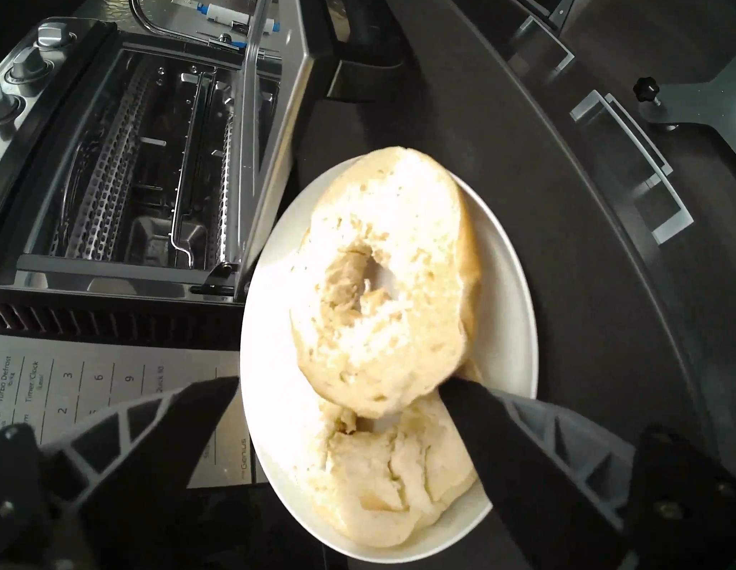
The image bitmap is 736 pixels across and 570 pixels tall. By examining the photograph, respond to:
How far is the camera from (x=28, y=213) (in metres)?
0.212

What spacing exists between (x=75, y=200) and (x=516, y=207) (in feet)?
1.119

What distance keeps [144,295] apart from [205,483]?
0.135 m

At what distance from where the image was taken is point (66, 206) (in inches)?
9.65

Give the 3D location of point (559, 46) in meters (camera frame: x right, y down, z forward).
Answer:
(0.226, -0.276, 0.370)

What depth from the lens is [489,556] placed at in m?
0.117

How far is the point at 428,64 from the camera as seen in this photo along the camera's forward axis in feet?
0.617

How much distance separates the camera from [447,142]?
168 millimetres

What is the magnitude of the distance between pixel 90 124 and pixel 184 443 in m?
0.355

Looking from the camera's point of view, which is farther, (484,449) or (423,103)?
(423,103)

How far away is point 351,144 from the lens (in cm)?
26.4

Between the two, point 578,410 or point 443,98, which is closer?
point 578,410

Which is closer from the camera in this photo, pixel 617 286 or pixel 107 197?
pixel 617 286

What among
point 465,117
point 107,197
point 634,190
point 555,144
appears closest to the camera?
point 555,144

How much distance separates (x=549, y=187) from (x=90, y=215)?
0.383 m

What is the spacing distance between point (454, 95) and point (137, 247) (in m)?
0.572

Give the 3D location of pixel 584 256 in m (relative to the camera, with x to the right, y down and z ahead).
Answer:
(0.068, -0.009, 0.108)

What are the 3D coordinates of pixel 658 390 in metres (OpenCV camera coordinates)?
(0.077, 0.027, 0.084)

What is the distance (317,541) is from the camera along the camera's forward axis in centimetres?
19.1

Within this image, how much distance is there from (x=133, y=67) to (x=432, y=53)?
408 mm

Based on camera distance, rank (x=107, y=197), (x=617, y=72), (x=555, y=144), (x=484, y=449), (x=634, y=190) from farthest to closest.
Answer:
(x=617, y=72)
(x=107, y=197)
(x=634, y=190)
(x=555, y=144)
(x=484, y=449)

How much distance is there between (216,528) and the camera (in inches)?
6.64

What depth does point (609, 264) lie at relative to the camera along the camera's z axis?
101 mm
